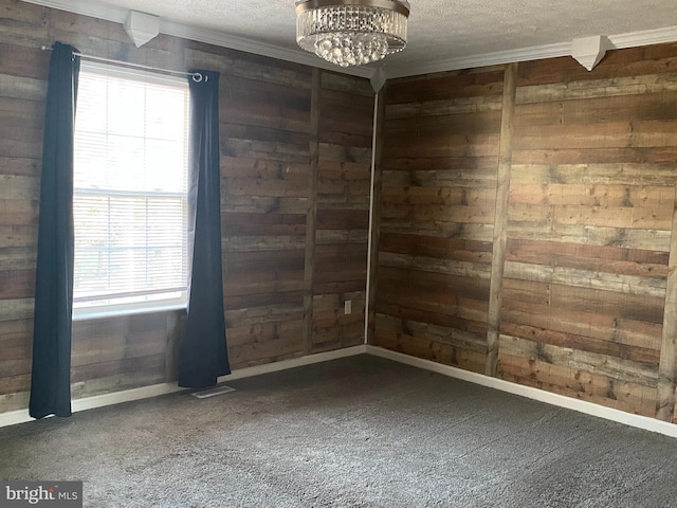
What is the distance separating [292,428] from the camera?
3.85m

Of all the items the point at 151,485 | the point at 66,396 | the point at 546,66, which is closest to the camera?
the point at 151,485

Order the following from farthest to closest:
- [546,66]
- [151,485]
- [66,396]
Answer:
[546,66] → [66,396] → [151,485]

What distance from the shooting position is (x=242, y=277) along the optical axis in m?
4.74

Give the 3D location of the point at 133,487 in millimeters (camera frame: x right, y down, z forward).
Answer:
(-942, 1073, 3025)

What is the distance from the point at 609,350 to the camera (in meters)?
4.25

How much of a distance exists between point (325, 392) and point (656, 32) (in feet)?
10.1

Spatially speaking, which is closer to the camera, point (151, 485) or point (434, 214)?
point (151, 485)

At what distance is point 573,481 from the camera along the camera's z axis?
3295 mm

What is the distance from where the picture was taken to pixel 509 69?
467 cm

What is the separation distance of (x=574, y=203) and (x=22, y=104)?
11.3ft

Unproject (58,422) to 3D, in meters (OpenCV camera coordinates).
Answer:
(-1.61, 0.97, 3.77)

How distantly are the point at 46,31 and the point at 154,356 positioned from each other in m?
2.07

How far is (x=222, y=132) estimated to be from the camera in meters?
4.50

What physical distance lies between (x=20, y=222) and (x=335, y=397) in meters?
2.23

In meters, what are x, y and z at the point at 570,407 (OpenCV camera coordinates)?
(1.56, 1.03, 4.41)

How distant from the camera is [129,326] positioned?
4.19 m

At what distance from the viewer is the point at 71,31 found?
3785 mm

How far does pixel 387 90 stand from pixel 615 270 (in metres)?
2.37

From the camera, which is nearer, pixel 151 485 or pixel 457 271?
pixel 151 485

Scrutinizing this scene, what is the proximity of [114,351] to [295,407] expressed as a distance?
119cm

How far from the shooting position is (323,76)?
5113 mm
